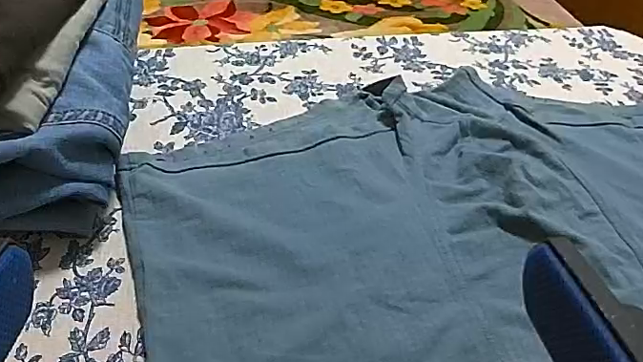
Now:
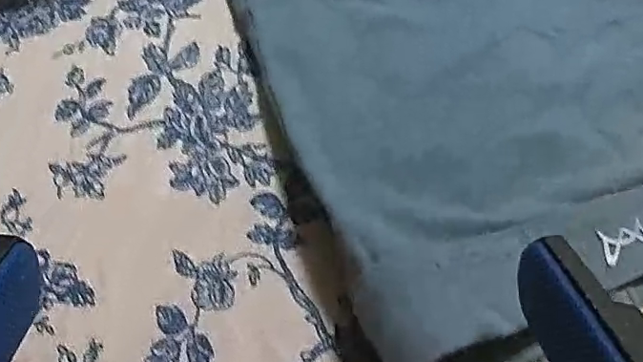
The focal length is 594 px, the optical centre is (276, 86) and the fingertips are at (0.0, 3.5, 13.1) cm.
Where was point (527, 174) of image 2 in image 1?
out of view
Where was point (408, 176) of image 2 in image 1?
out of view
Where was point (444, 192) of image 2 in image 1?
out of view
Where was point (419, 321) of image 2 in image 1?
out of view
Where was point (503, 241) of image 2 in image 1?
out of view
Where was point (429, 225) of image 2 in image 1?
out of view
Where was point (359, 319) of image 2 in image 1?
out of view
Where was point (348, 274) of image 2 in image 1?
out of view
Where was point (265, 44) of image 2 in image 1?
[153, 334]
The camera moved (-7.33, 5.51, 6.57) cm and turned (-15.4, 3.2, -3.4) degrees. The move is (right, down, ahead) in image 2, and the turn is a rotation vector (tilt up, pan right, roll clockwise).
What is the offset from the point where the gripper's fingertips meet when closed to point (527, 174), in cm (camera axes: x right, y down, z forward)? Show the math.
Same point in image 1: out of view, so can't triangulate
Depth by eye ≈ 17.4 cm
Right of the camera ≈ 7.9 cm
Down from the camera ≈ 2.8 cm
From the fingertips = (right, down, depth) - fingertips = (7.9, 2.8, 17.4) - (0.0, 3.5, 13.1) = (7.9, -0.7, 4.3) cm
Between the fingers? no
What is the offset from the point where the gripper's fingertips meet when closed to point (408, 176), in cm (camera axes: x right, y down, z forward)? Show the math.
Same point in image 1: out of view, so can't triangulate
Depth by eye ≈ 17.1 cm
Right of the camera = (x - centre x) × depth / focal length = (408 - 276) × 17.1 / 594 = 3.8 cm
Down from the camera = (y - centre y) × depth / focal length = (176 - 86) × 17.1 / 594 = 2.6 cm
From the fingertips = (right, down, depth) - fingertips = (3.8, 2.6, 17.1) - (0.0, 3.5, 13.1) = (3.8, -0.9, 4.0) cm
Between the fingers? no
